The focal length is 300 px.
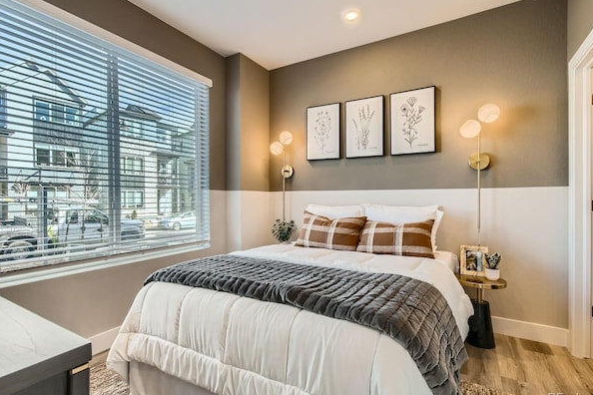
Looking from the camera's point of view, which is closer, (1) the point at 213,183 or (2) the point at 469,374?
(2) the point at 469,374

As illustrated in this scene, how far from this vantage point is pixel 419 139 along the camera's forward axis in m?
2.90

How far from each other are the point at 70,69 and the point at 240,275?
1.92 metres

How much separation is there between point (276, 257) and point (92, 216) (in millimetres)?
1410

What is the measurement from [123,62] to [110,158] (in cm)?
81

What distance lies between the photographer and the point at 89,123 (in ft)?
7.36

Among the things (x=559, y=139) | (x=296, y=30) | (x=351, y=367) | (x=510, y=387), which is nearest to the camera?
(x=351, y=367)

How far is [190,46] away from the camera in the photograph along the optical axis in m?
3.02

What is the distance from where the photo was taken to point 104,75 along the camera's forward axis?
234 centimetres

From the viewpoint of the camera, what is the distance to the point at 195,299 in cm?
157

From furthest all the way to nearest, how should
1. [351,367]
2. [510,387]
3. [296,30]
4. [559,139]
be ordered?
[296,30], [559,139], [510,387], [351,367]

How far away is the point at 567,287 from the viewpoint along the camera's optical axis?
2.39 m

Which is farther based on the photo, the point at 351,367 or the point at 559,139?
the point at 559,139

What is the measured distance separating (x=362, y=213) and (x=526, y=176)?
4.45ft

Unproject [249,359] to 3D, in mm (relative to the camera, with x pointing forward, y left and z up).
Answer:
(1345, 209, -711)

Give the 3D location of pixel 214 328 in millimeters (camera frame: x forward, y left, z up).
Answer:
(1454, 393, -624)

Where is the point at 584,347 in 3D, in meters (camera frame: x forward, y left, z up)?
(2.21, -2.04, -1.07)

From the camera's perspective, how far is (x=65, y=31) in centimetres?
209

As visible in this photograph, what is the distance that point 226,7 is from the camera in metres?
2.55

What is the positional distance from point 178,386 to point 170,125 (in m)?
2.20

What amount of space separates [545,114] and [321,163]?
2.00 metres

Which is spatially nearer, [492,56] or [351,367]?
[351,367]

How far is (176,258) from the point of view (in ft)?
9.42
